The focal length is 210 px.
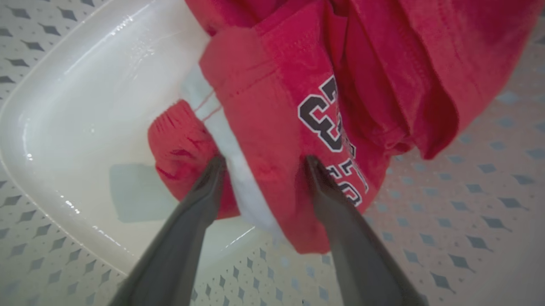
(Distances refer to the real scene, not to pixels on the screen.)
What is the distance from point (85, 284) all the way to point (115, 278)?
1.9 cm

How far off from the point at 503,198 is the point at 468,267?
0.118 feet

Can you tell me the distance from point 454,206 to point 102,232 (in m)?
0.229

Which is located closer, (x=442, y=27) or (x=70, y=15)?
(x=442, y=27)

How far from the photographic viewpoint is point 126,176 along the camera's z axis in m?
0.151

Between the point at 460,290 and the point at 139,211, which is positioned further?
the point at 139,211

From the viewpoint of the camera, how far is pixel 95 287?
0.429 feet

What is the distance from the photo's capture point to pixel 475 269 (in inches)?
3.14

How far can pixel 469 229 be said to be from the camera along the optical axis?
3.52 inches

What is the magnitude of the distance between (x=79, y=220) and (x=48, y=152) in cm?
5.2

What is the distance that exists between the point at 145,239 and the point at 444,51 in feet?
0.736

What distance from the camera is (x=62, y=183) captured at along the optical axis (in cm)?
13.9

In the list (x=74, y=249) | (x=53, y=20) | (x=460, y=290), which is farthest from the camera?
(x=74, y=249)

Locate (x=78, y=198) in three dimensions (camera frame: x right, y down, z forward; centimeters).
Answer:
(-14.1, 3.8, 14.4)

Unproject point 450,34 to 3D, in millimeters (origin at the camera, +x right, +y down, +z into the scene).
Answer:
(76, -49, 86)

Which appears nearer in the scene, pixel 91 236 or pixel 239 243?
pixel 91 236

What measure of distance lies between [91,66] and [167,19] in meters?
0.059

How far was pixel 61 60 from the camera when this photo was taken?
0.124 metres

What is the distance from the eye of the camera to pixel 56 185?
0.138m

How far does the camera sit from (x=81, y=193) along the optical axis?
0.473 feet

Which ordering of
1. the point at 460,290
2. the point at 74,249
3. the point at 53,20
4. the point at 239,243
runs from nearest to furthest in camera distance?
the point at 460,290
the point at 53,20
the point at 74,249
the point at 239,243

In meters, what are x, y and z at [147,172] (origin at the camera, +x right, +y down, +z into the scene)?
(-0.094, 0.020, 0.154)

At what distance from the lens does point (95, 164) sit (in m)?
0.144
